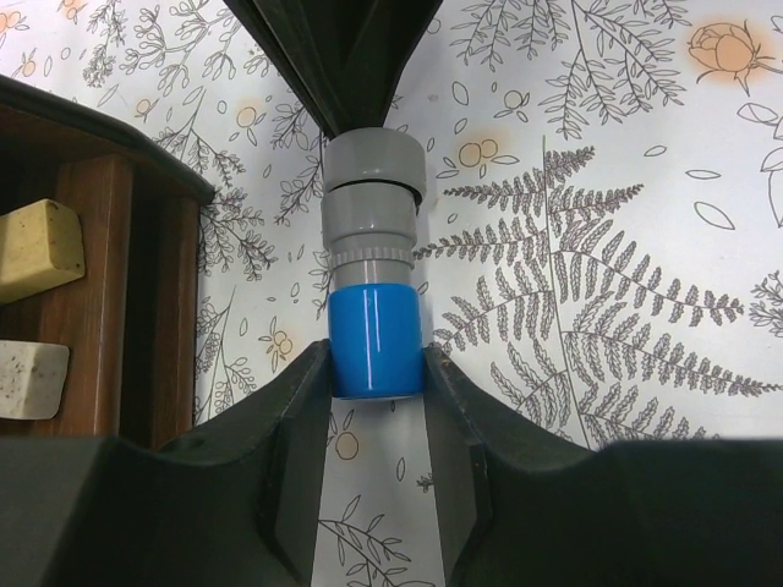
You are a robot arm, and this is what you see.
**What's the depth to the dark wooden organizer? [centimeters] No need to be exact. Don't use digits.**
Fourteen centimetres.

**What's the depth to the blue cylinder? [centimeters] No need to be exact. Don't use digits.**
Thirteen centimetres.

